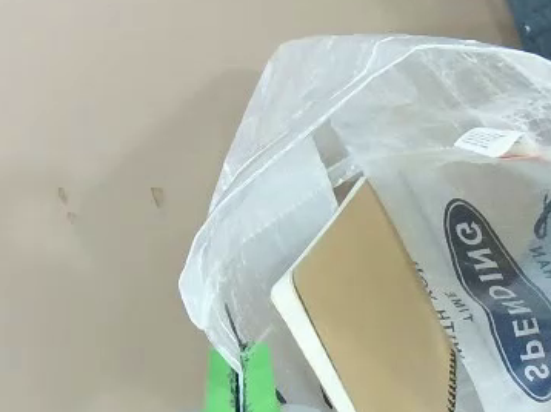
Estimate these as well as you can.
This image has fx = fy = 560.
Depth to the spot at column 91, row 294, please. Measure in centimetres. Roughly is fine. 33 cm
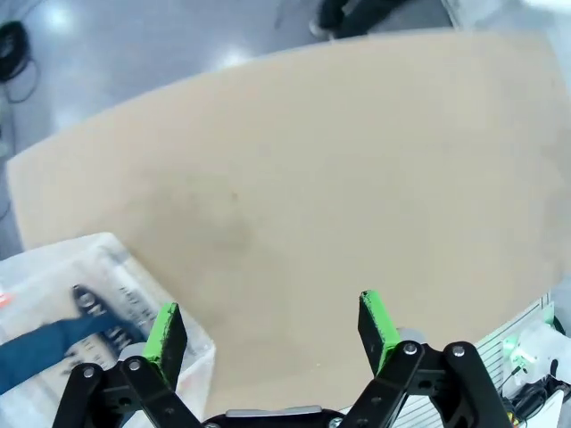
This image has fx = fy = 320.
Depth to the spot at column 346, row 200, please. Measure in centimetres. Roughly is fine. 47 cm
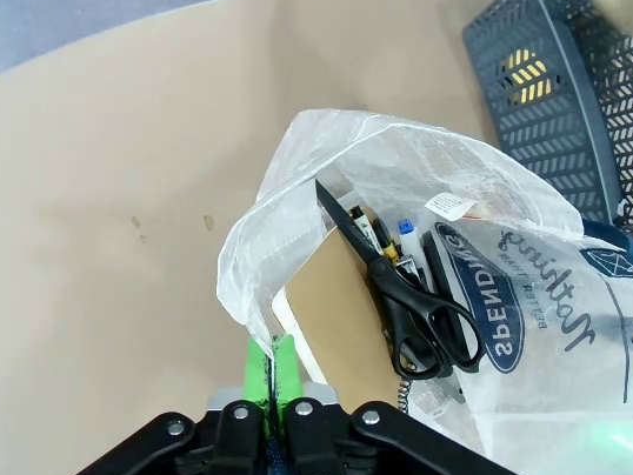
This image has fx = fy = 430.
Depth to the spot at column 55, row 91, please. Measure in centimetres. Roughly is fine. 30 cm
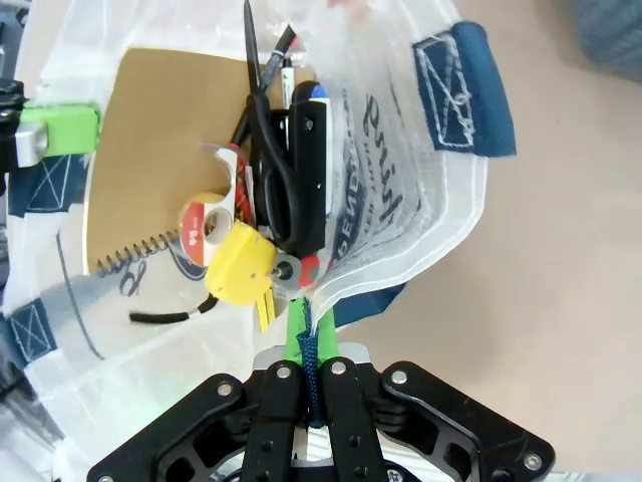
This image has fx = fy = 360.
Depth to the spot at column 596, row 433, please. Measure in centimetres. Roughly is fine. 32 cm
